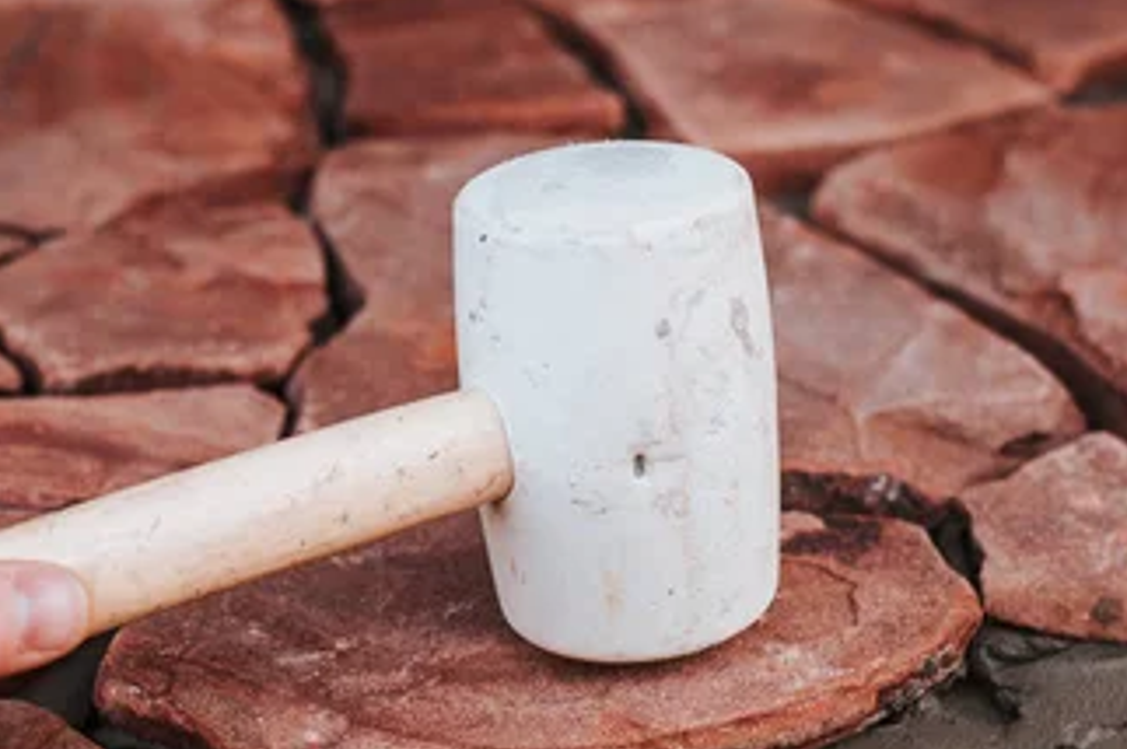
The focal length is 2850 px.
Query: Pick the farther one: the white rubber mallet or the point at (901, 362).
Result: point at (901, 362)
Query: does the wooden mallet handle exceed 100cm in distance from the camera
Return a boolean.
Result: False
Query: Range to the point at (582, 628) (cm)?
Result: 64.3
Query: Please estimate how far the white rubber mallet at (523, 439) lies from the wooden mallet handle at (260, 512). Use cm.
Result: 6.2
